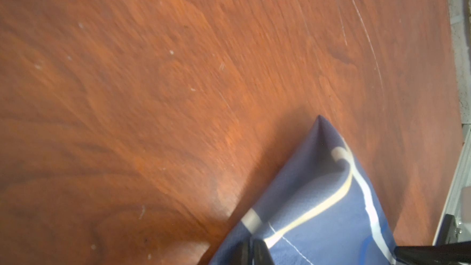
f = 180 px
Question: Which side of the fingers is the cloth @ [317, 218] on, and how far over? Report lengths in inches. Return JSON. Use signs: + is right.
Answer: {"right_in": 1.7}

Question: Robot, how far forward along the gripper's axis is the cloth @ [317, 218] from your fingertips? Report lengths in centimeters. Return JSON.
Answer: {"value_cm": 2.2}

